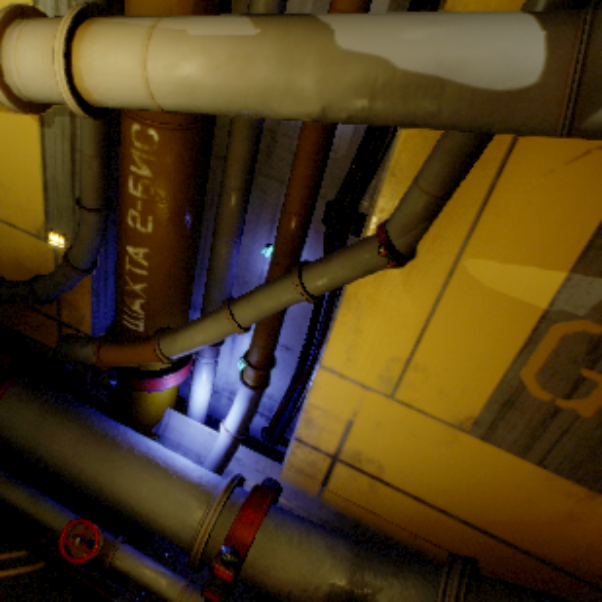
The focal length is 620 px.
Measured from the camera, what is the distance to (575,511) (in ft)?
17.8

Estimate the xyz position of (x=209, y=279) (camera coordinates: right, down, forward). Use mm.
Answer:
(-848, -197, 5551)

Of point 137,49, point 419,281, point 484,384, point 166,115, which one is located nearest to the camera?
point 137,49

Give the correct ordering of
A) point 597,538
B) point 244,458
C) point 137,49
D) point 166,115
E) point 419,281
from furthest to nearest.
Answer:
point 244,458
point 597,538
point 419,281
point 166,115
point 137,49

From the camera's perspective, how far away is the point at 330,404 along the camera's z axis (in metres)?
5.80

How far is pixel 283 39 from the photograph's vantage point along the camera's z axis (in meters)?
2.89

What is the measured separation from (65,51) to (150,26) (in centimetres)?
51

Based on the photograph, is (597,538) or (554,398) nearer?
(554,398)

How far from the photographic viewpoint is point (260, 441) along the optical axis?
284 inches

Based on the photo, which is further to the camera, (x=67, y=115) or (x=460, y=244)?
(x=67, y=115)

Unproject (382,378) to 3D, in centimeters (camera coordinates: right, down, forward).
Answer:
(65, 65, 539)

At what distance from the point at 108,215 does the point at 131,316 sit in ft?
3.26

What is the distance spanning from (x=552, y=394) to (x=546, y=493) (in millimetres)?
1062

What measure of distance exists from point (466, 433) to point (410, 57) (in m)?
3.53

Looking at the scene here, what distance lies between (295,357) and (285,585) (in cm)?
206

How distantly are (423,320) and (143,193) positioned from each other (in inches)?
94.7

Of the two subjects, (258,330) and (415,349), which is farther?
(258,330)

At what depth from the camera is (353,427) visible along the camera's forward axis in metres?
5.85

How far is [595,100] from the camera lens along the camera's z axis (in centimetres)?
255

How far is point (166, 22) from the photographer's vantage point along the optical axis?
3145mm

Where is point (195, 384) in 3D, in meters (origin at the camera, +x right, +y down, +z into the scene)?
(-1.12, 0.87, 6.43)

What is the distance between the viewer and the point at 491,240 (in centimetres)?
436

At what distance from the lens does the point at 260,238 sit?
5603 millimetres
